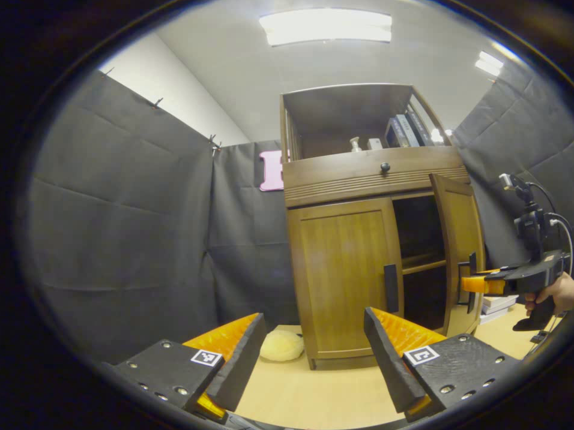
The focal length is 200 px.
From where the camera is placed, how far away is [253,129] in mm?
2515

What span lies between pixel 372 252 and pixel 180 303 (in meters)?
0.96

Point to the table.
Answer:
[300, 395]

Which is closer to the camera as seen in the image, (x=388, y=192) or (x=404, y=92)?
(x=388, y=192)

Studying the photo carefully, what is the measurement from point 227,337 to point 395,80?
8.393 ft

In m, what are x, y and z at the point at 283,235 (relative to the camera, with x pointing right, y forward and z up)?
(-0.026, 1.212, -0.147)

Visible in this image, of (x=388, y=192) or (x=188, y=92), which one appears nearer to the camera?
(x=388, y=192)

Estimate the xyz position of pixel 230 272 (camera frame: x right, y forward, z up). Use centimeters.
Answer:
(-35.6, 111.0, -39.9)

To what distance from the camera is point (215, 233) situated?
1.20 meters

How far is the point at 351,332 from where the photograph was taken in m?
0.41

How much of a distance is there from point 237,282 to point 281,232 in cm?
45.4

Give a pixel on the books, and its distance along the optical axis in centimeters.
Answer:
(406, 129), 63.5 centimeters

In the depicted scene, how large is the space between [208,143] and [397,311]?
188.1 centimetres

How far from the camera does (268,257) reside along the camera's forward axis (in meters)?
1.16

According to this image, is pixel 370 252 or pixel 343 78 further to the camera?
pixel 343 78

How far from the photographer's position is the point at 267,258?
45.46 inches

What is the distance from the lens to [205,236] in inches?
46.20

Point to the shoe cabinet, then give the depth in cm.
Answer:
(373, 180), 48.4 cm

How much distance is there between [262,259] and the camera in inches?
45.26

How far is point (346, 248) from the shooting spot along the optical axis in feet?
1.53
